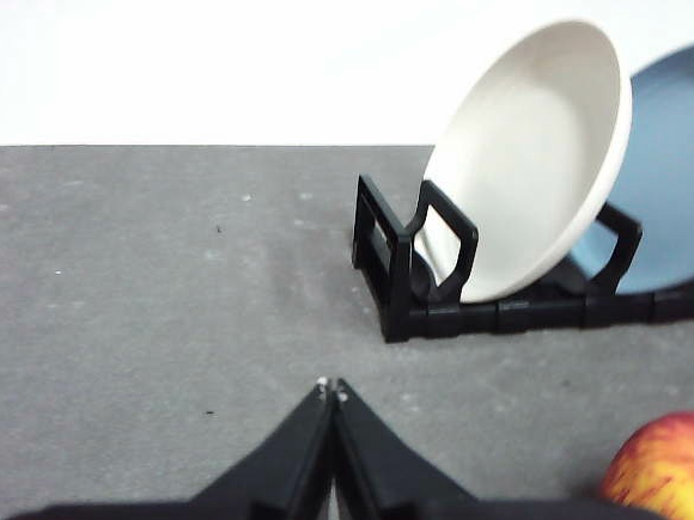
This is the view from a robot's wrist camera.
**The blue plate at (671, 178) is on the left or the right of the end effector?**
Right

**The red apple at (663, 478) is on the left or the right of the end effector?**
Right

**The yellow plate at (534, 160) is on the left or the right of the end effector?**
Right

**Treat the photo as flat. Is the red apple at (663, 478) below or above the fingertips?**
Below

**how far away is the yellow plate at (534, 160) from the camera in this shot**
Around 40 centimeters

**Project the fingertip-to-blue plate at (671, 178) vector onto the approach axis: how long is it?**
Around 31 centimeters

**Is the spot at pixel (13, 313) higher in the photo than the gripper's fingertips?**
Yes

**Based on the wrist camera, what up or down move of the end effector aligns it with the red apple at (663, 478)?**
Down: 6 centimeters

